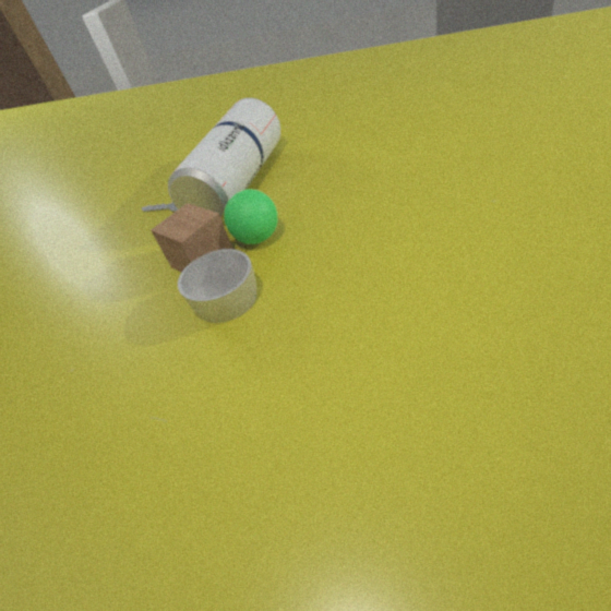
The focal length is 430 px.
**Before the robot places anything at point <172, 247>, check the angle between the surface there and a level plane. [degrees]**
90°

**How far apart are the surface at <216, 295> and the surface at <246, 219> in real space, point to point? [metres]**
0.058 m

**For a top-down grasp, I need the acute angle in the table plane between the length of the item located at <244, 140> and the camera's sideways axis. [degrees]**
73°

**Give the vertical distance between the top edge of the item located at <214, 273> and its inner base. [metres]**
0.018 m

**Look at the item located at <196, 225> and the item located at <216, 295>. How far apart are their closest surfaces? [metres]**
0.008 m

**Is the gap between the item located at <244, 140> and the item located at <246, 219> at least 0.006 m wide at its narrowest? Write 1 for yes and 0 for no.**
1

